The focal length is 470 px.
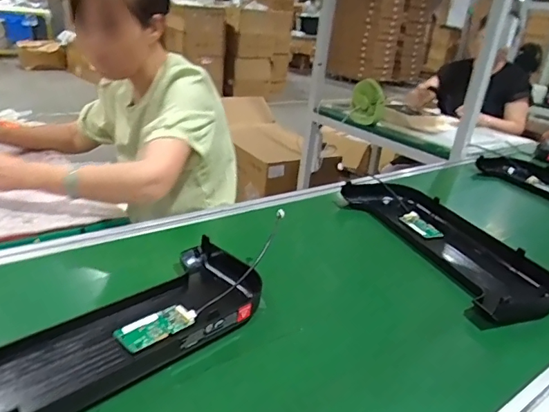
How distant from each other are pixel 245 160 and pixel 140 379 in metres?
1.986

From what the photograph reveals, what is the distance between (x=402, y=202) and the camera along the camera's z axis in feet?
3.661

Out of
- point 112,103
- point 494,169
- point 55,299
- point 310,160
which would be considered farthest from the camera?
point 310,160

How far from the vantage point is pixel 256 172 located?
2413 millimetres

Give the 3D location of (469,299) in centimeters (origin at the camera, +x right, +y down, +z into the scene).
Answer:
(32.4, 15.6, 77.2)

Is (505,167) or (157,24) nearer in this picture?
(157,24)

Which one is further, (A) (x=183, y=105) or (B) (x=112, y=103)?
(B) (x=112, y=103)

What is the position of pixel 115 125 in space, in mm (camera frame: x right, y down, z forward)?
(-409, -207, 1213)

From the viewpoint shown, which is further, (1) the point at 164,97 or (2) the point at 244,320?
(1) the point at 164,97

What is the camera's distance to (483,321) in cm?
72.4

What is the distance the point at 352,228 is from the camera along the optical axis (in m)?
1.089

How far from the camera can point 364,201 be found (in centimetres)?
111.4

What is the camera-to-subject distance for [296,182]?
2337 mm

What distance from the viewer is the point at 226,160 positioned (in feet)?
3.731

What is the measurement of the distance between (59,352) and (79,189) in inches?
15.14

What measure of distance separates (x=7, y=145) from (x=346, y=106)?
133.9 centimetres

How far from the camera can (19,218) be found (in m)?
0.835

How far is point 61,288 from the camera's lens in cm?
79.9

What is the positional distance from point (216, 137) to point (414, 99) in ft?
4.026

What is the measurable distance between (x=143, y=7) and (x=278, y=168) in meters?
1.428

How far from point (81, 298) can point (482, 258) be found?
0.750 metres

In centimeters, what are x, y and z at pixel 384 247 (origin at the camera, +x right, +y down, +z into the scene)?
(24.4, 9.3, 103.1)

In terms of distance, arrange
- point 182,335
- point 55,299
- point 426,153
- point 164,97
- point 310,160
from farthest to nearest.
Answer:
point 310,160 → point 426,153 → point 164,97 → point 55,299 → point 182,335
